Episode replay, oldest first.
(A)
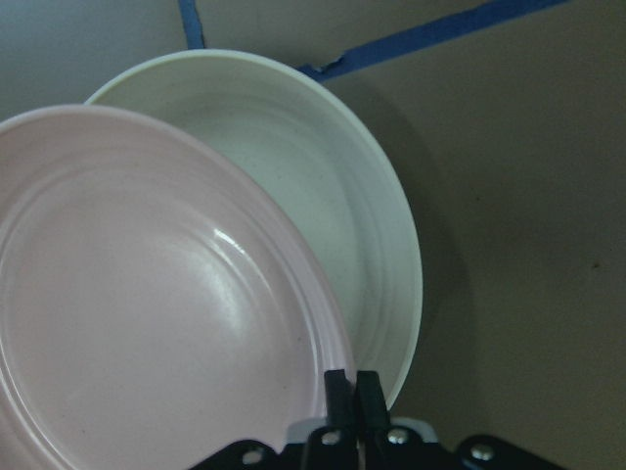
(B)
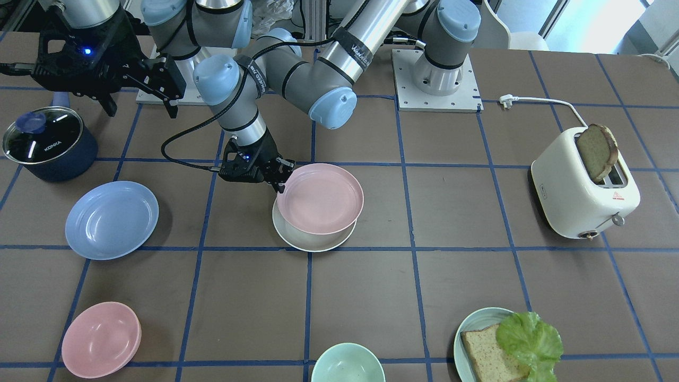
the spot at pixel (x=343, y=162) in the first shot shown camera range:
19.2 cm
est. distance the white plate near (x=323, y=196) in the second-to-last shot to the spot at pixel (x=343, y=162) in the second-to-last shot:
2.0 cm
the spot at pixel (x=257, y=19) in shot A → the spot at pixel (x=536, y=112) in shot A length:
13.2 cm
